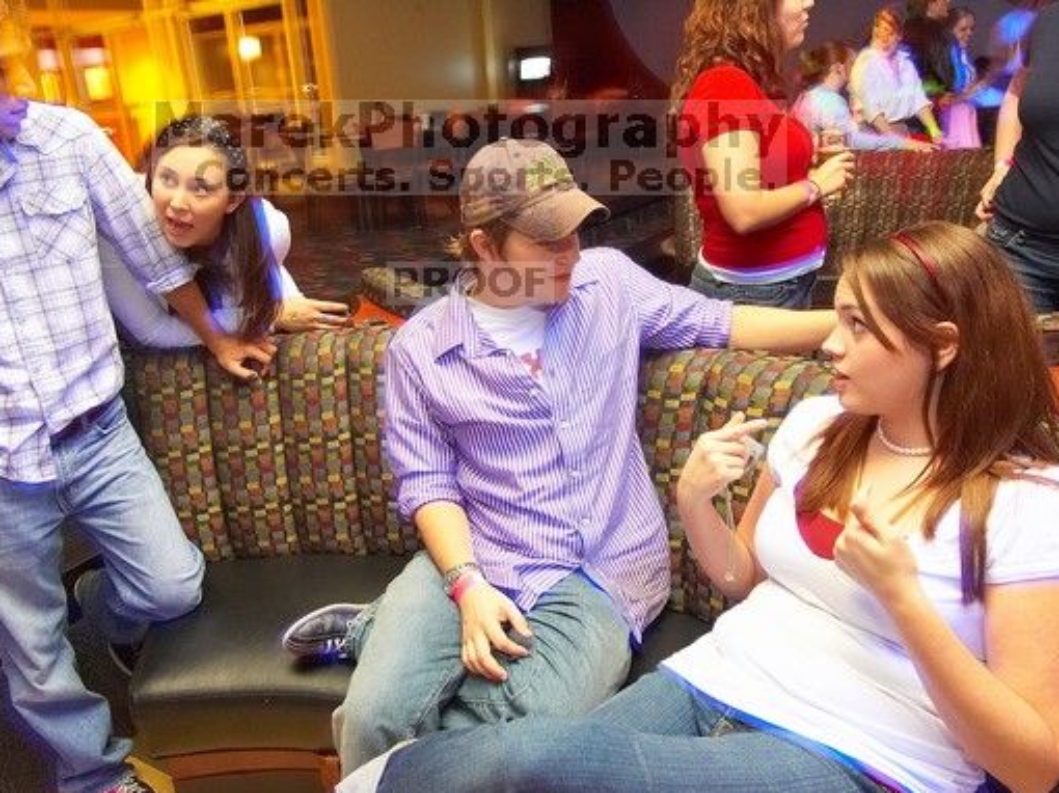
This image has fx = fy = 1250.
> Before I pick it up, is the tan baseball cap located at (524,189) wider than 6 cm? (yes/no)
yes
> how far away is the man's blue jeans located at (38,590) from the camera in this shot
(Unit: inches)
Around 93.9 in.
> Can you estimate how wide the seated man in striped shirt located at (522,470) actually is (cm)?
Maybe 48.8 cm.
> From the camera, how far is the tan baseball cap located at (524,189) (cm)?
Estimated at 211.4 cm.
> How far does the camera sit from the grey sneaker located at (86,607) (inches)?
It's about 104.1 in away.
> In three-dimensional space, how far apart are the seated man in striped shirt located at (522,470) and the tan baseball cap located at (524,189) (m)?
Around 0.484 m.
